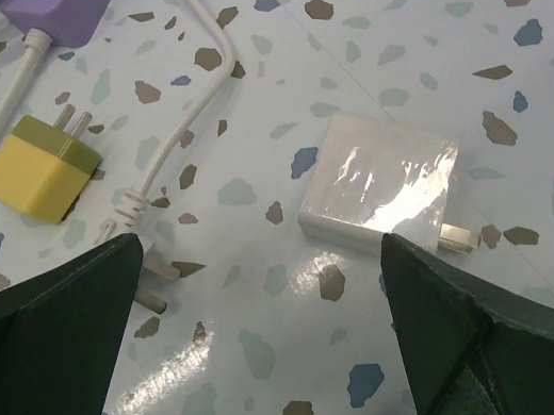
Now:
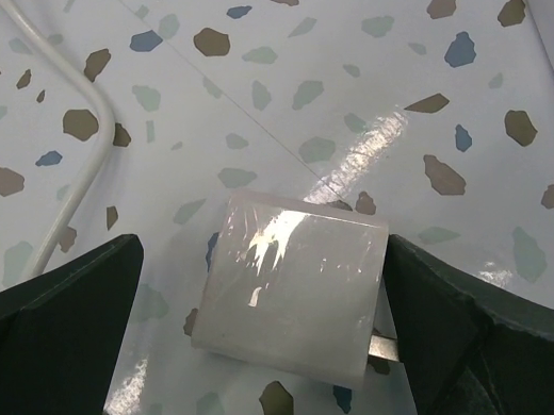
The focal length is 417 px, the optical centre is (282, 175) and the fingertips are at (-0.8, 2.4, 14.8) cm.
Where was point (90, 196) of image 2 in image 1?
[207, 110]
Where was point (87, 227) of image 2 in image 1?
[203, 132]
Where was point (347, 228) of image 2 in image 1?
[427, 142]
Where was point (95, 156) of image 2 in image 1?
[215, 82]
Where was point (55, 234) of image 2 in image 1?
[177, 134]
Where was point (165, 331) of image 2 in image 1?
[253, 215]
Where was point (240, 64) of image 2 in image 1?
[339, 27]
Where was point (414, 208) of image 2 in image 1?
[469, 150]
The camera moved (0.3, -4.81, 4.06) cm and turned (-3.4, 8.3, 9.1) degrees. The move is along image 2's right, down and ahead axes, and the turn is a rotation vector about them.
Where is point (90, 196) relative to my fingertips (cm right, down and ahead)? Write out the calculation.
Match in image 1: (207, 110)
Lens distortion: small
Corrected for the turn = (207, 110) rotated by (3.4, -8.3, -9.1) degrees = (130, 100)
Parallax in y = 100 - 196 = -96 px
Pixels from centre = 100 - 175 = -75 px
Depth = (focal length × move down - pixels from centre × move ahead) / parallax = (417 × (-4.81) - (-75) × 4.06) / (-96) = (-2005.77 - (-304.5)) / (-96) = -1701.27 / (-96) = 17.7 cm
Right of the camera = (x - centre x) × depth / focal length = (90 - 282) × 17.7 / 417 = -8.1 cm
Down from the camera = (y - centre y) × depth / focal length = (196 - 175) × 17.7 / 417 = 0.9 cm
Offset = (right, down, depth) - fingertips = (-8.1, 0.9, 17.7) - (-0.8, 2.4, 14.8) = (-7.3, -1.5, 2.9) cm
Between the fingers? no
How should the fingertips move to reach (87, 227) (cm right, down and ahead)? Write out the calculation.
Match in image 1: (203, 132)
Lens distortion: small
Corrected for the turn = (203, 132) rotated by (3.4, -8.3, -9.1) degrees = (129, 123)
Parallax in y = 123 - 227 = -104 px
Pixels from centre = 123 - 175 = -52 px
Depth = (focal length × move down - pixels from centre × move ahead) / parallax = (417 × (-4.81) - (-52) × 4.06) / (-104) = (-2005.77 - (-211.12)) / (-104) = -1794.65 / (-104) = 17.3 cm
Right of the camera = (x - centre x) × depth / focal length = (87 - 282) × 17.3 / 417 = -8.1 cm
Down from the camera = (y - centre y) × depth / focal length = (227 - 175) × 17.3 / 417 = 2.2 cm
Offset = (right, down, depth) - fingertips = (-8.1, 2.2, 17.3) - (-0.8, 2.4, 14.8) = (-7.3, -0.2, 2.5) cm
Between the fingers? no
